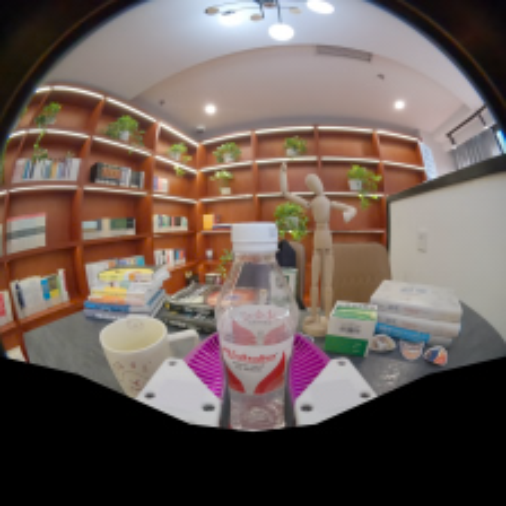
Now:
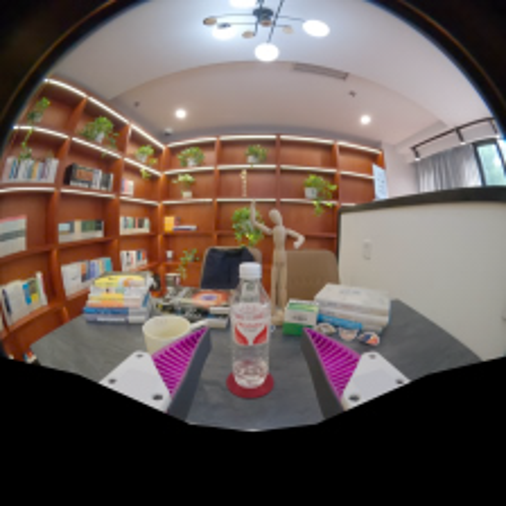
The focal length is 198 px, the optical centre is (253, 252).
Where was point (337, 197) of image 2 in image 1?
[383, 189]
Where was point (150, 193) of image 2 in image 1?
[187, 191]
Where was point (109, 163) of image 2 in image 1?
[139, 161]
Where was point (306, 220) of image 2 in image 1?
hidden
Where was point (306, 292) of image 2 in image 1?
[356, 293]
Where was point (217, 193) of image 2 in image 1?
[258, 188]
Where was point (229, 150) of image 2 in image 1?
[266, 144]
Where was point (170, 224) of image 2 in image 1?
[209, 222]
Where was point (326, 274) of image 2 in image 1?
[377, 271]
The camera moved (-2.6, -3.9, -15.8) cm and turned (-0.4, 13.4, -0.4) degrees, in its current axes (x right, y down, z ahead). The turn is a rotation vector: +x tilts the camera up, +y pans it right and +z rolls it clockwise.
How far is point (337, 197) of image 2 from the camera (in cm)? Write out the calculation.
In image 1: (383, 189)
Lens distortion: too large to triangulate
Estimated depth ≈ 231.0 cm
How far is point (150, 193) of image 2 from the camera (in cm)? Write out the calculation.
In image 1: (187, 191)
Lens distortion: too large to triangulate
Estimated depth ≈ 242.5 cm
